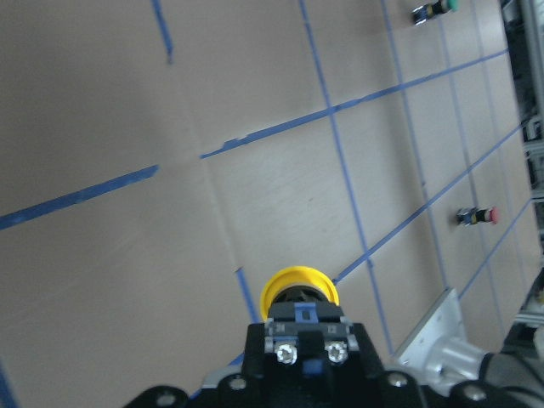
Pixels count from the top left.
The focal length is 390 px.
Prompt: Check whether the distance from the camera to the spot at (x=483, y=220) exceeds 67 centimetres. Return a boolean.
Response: True

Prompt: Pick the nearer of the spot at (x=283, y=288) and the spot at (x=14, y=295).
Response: The spot at (x=283, y=288).

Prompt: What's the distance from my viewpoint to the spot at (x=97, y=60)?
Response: 37.5 centimetres.

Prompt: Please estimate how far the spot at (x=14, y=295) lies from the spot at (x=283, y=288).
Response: 25.4 centimetres.

